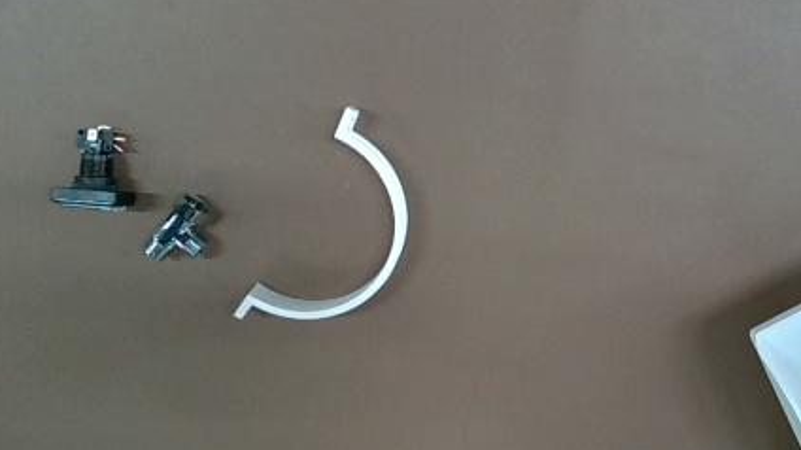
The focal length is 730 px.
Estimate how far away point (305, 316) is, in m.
0.604
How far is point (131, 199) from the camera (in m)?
0.590
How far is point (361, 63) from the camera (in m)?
0.580
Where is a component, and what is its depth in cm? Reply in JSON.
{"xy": [95, 190], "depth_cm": 57.8}
